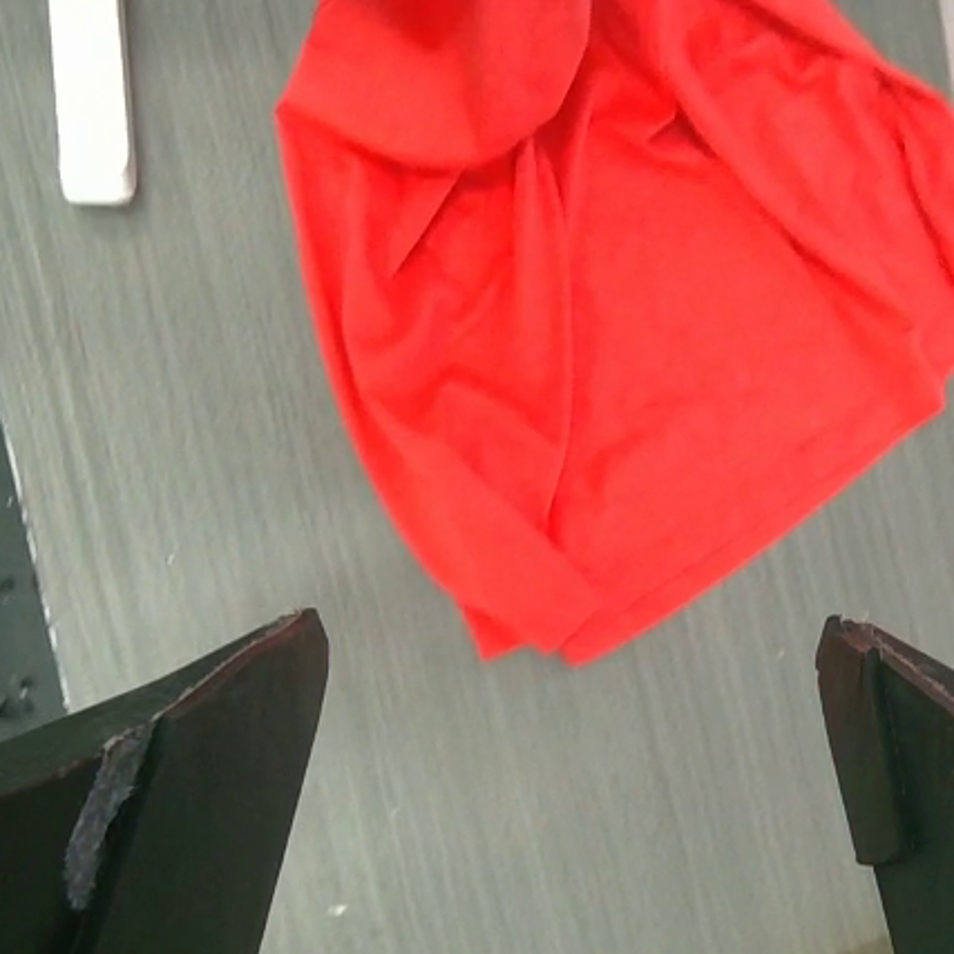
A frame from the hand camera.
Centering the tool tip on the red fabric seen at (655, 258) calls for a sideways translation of 4 centimeters to the right.
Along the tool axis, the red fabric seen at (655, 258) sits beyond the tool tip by 37 centimeters.
